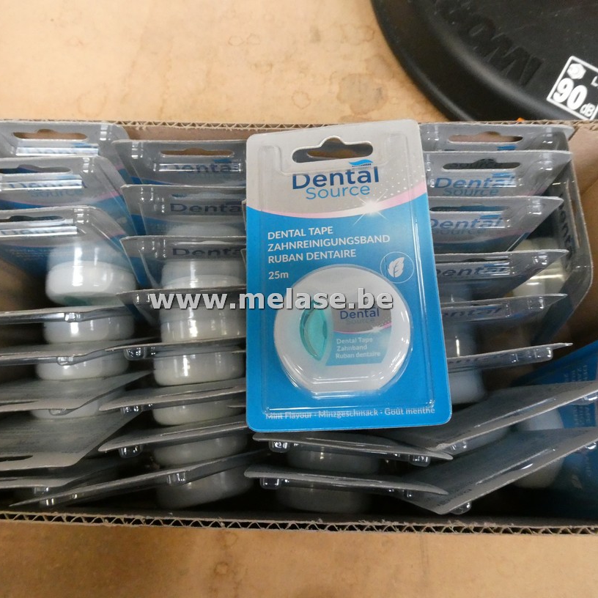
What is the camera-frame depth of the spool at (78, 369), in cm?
28.4
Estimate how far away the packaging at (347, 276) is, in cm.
19.8
